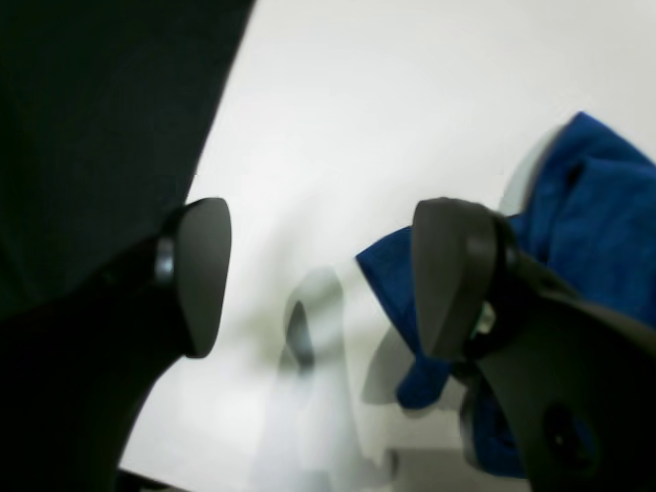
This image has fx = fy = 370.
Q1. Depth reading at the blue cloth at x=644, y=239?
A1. 15.9 centimeters.

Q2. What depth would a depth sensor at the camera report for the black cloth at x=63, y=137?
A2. 20.6 centimeters.

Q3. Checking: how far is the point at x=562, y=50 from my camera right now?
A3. 20.1 centimeters.

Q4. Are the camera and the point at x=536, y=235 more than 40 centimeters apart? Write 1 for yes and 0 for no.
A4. 0

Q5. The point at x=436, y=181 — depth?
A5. 19.1 centimeters.

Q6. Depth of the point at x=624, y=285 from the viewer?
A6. 16.0 centimeters.

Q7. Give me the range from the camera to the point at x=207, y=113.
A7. 20.4 centimeters.

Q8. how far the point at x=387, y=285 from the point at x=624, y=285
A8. 10.4 centimeters.

